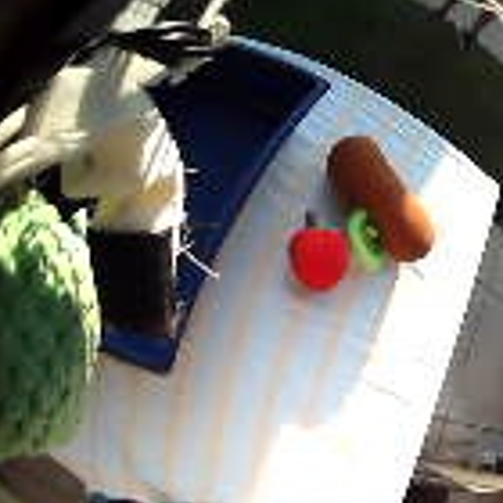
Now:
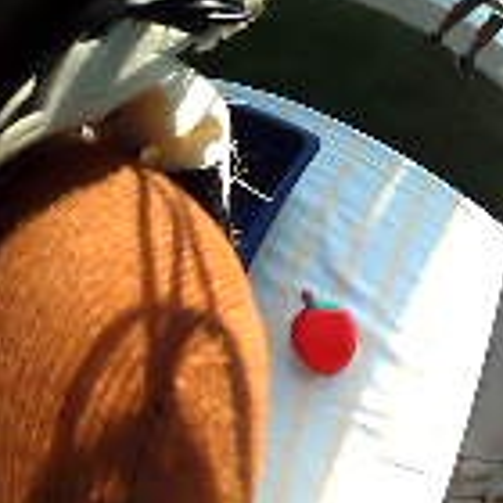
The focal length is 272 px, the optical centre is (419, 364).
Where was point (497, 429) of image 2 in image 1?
[481, 395]
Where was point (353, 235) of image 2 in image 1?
hidden
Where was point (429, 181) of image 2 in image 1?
[423, 132]
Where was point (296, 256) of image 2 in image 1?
[297, 186]
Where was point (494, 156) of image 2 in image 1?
[490, 129]
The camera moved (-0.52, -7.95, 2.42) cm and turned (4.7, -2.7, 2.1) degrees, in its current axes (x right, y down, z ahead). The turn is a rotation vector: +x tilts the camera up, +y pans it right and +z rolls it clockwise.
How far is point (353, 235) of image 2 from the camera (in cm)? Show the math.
In image 1: hidden, so can't triangulate
Estimated depth ~ 36.2 cm
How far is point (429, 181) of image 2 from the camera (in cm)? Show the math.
In image 1: (423, 132)
Lens distortion: too large to triangulate
Estimated depth ~ 41.3 cm
